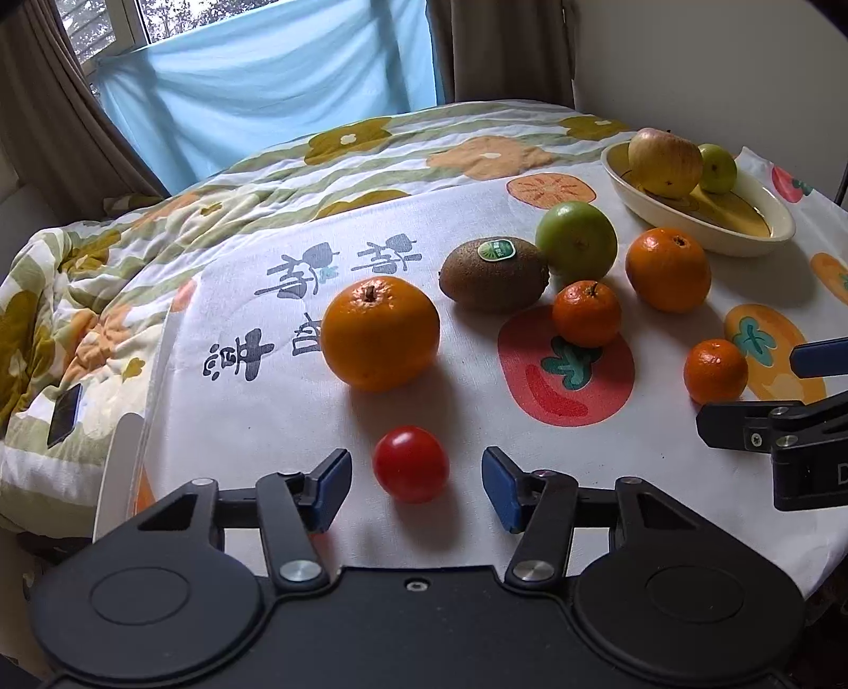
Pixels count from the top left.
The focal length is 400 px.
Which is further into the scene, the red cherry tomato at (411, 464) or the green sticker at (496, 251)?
the green sticker
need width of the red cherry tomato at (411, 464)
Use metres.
0.028 metres
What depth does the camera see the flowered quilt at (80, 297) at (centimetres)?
69.7 centimetres
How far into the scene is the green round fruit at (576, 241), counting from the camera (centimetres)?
21.3 centimetres
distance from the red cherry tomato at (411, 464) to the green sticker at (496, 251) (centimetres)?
13.2 centimetres
